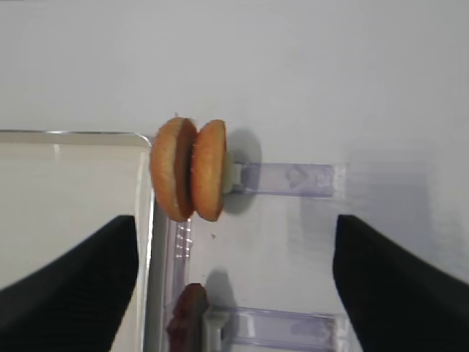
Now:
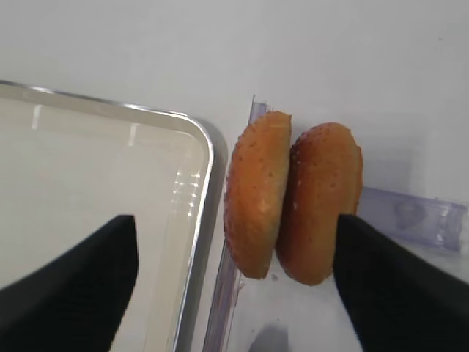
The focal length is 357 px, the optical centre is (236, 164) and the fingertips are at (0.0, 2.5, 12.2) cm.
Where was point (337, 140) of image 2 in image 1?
[211, 127]
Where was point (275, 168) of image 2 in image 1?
[167, 145]
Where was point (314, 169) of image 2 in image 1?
[198, 146]
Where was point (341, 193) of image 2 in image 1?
[212, 157]
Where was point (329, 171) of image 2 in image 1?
[205, 145]
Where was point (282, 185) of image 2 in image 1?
[172, 154]
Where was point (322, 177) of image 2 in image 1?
[202, 149]
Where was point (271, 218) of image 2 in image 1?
[167, 173]
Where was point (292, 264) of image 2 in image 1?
[197, 206]
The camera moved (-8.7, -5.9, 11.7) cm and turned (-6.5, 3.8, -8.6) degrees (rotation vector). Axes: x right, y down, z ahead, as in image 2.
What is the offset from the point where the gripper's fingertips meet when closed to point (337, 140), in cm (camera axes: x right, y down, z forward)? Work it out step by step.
Same point in image 1: (211, 127)
Lens distortion: small
Without the rotation = (211, 127) rotated by (6.5, -3.8, 8.6) degrees = (195, 80)
Disparity in x = 195 - 337 = -142 px
Pixels from centre = 195 - 236 = -41 px
Depth = (focal length * move right - pixels from centre * move ahead) / disparity = (357 * (-8.7) - (-41) * 11.7) / (-142) = (-3105.9 - (-479.7)) / (-142) = -2626.2 / (-142) = 18.5 cm
Right of the camera = (x - centre x) * depth / focal length = (337 - 236) * 18.5 / 357 = 5.2 cm
Down from the camera = (y - centre y) * depth / focal length = (140 - 164) * 18.5 / 357 = -1.2 cm
Offset = (right, down, depth) - fingertips = (5.2, -1.2, 18.5) - (0.0, 2.5, 12.2) = (5.2, -3.7, 6.3) cm
Would the fingertips close on that exact spot? no
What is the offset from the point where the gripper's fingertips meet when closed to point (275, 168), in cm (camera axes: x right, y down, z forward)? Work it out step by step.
Same point in image 1: (167, 145)
Lens distortion: small
Without the rotation = (167, 145) rotated by (6.5, -3.8, 8.6) degrees = (148, 91)
Disparity in x = 148 - 275 = -127 px
Pixels from centre = 148 - 236 = -88 px
Depth = (focal length * move right - pixels from centre * move ahead) / disparity = (357 * (-8.7) - (-88) * 11.7) / (-127) = (-3105.9 - (-1029.6)) / (-127) = -2076.3 / (-127) = 16.3 cm
Right of the camera = (x - centre x) * depth / focal length = (275 - 236) * 16.3 / 357 = 1.8 cm
Down from the camera = (y - centre y) * depth / focal length = (168 - 164) * 16.3 / 357 = 0.2 cm
Offset = (right, down, depth) - fingertips = (1.8, 0.2, 16.3) - (0.0, 2.5, 12.2) = (1.8, -2.3, 4.1) cm
Would the fingertips close on that exact spot? no
